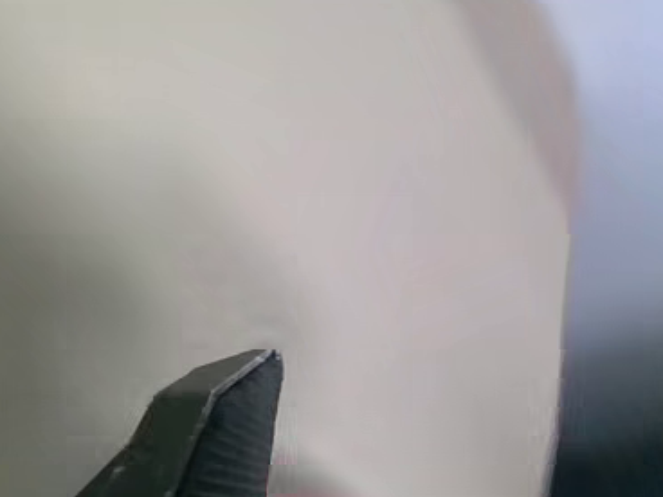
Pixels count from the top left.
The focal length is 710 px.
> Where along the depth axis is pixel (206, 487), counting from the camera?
7cm
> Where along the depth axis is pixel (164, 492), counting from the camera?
6cm
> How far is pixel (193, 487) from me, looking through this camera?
7cm
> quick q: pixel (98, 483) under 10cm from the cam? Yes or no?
yes
